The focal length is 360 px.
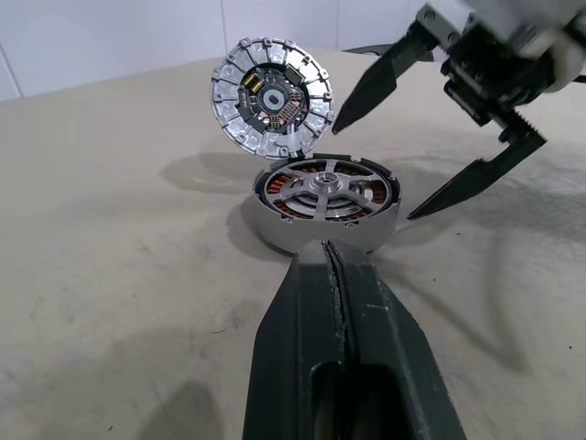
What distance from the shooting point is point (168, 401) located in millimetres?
136

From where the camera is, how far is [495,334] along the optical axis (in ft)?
0.53

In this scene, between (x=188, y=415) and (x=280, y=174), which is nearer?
(x=188, y=415)

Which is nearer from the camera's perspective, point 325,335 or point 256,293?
point 325,335

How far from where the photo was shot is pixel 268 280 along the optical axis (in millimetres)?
190

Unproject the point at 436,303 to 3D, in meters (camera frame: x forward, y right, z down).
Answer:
(0.176, 0.069, 0.041)

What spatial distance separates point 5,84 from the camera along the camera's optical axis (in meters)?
0.48

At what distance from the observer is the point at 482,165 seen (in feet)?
0.65

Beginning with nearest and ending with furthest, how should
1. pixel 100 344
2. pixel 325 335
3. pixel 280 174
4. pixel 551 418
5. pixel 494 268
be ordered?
1. pixel 325 335
2. pixel 551 418
3. pixel 100 344
4. pixel 494 268
5. pixel 280 174

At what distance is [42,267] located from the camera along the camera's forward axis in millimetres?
196

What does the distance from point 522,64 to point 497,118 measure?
32mm

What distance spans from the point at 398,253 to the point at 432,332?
0.06 m

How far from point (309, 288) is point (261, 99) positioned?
0.691 ft

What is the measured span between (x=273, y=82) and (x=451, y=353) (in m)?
0.20

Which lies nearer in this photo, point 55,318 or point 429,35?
point 55,318

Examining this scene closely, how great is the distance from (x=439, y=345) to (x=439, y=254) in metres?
0.07

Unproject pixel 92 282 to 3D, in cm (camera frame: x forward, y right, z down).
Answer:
(18.6, -10.4, 3.2)

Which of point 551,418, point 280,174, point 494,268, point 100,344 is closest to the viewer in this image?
point 551,418

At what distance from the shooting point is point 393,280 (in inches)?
7.52

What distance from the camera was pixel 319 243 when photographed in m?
0.09

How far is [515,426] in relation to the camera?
0.412 ft

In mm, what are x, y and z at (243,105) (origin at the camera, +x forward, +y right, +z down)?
(253, -36, -80)

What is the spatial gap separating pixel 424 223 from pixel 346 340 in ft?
0.61
